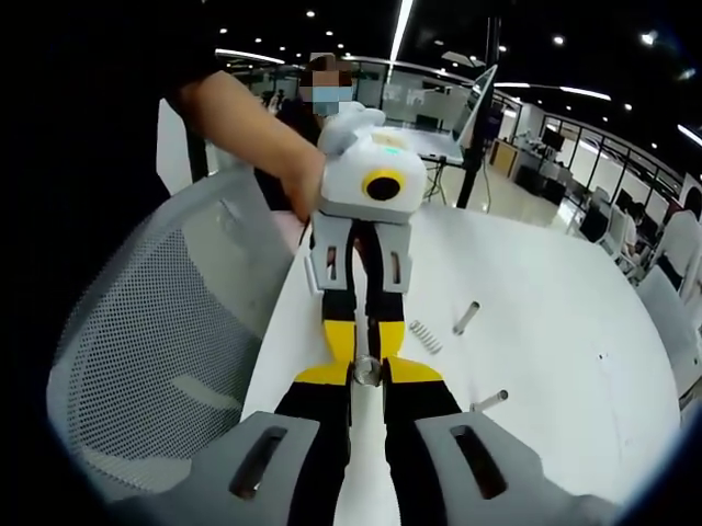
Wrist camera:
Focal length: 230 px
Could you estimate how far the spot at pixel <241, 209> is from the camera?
~28.3 cm
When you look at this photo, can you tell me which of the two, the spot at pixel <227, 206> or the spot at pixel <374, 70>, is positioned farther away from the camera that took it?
the spot at pixel <374, 70>
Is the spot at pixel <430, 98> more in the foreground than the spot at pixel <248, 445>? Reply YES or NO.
NO
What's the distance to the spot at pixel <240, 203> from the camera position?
~28.1 cm
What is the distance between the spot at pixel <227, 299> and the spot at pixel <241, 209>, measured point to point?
~12.2 cm
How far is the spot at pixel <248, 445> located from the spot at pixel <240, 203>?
~30.1 cm
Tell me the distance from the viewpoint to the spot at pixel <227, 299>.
~24.1 cm
